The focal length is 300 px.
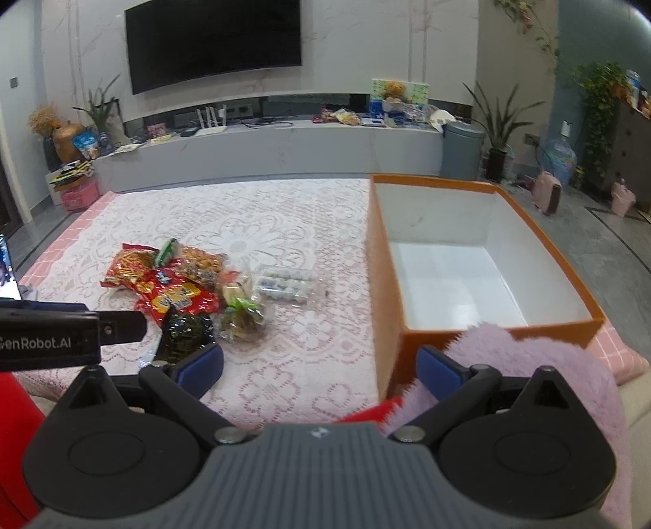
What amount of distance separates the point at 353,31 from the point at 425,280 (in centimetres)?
179.4

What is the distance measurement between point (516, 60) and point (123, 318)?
2.44 m

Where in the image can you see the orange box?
(387, 294)

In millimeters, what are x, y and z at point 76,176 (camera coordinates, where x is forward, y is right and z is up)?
(1544, -1734, 704)

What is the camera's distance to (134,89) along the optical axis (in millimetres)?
1492

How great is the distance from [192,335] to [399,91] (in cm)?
189.3

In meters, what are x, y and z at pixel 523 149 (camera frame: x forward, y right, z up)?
(1.817, 1.527, 0.963)

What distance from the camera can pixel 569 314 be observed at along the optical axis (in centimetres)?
26.9

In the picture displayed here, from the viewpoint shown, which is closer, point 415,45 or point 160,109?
point 415,45

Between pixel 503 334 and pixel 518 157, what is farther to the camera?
pixel 518 157

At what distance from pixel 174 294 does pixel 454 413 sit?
0.36 meters

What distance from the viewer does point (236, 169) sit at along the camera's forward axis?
1.77 metres

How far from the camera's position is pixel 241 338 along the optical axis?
1.074ft

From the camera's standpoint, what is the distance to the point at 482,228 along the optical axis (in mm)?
449

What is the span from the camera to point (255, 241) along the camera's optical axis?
501 mm

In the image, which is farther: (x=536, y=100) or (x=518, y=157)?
(x=518, y=157)

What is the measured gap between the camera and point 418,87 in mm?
1621

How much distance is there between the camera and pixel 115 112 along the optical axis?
162.8 centimetres
